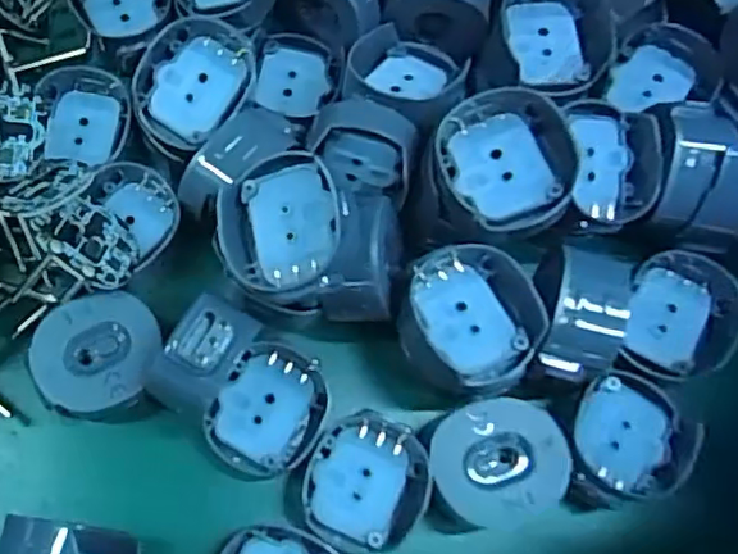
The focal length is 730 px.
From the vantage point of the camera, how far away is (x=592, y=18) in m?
0.188

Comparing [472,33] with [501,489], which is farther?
[472,33]

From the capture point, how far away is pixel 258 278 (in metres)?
0.148

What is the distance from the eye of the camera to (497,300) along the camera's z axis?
163 millimetres

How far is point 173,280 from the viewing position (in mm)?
170

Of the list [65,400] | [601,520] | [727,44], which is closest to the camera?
[65,400]

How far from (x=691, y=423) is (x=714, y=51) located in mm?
90

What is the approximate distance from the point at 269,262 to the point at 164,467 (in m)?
0.055

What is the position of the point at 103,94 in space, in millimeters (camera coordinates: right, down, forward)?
(-66, -45, 173)

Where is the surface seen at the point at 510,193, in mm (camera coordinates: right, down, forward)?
(26, -16, 160)

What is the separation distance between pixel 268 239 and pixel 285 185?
1.1 cm

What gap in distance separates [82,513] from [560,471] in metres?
0.105

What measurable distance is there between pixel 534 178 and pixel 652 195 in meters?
0.034

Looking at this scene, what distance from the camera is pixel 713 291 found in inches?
7.38

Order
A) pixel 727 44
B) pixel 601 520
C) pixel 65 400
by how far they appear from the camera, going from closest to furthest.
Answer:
1. pixel 65 400
2. pixel 601 520
3. pixel 727 44

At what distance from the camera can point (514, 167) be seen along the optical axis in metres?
0.161

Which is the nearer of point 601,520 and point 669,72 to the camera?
point 601,520

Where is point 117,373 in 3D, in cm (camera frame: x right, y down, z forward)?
(-5.3, 2.0, 14.5)

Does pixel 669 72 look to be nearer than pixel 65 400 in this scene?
No

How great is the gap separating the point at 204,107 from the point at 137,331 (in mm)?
54

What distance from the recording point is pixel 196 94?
165mm

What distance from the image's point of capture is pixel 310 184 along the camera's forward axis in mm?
147

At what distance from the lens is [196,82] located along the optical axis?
0.166 meters
